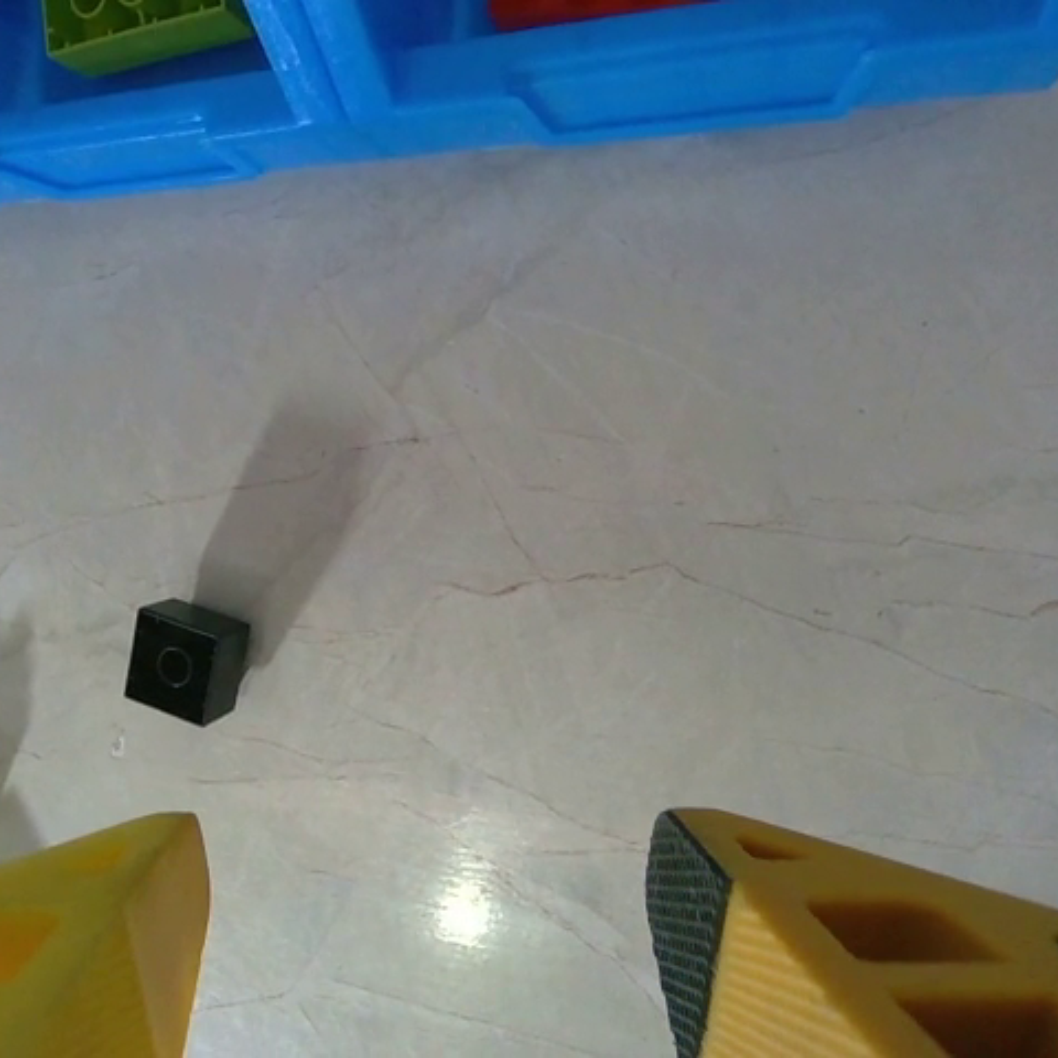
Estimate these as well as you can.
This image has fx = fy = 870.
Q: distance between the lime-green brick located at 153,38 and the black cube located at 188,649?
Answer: 187 mm
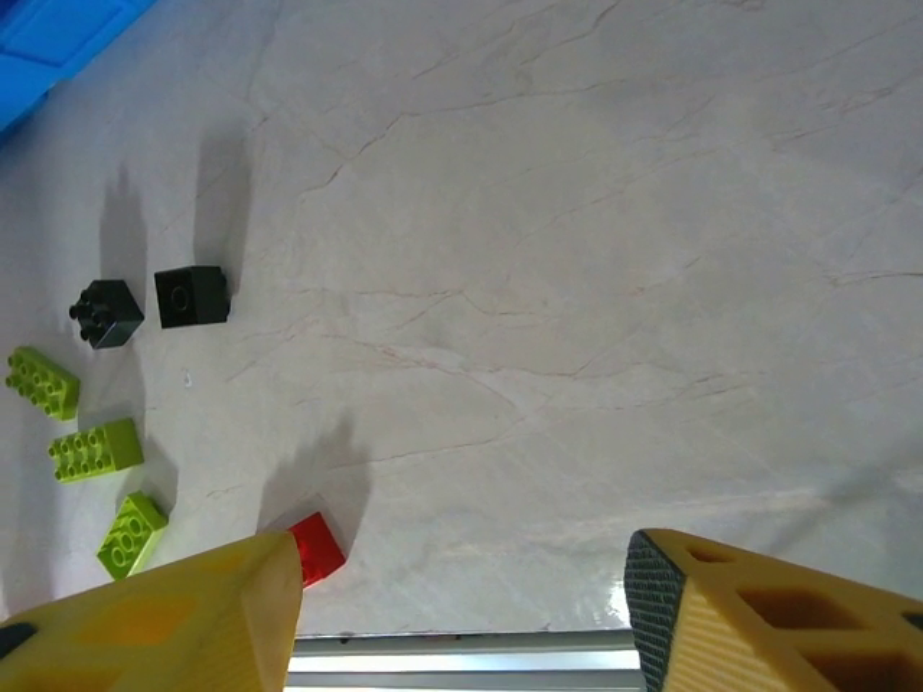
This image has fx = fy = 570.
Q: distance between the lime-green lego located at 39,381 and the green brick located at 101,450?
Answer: 86 mm
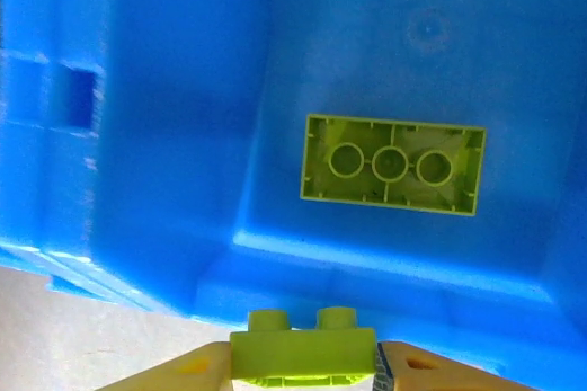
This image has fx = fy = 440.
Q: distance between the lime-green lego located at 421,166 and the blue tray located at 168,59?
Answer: 99 mm
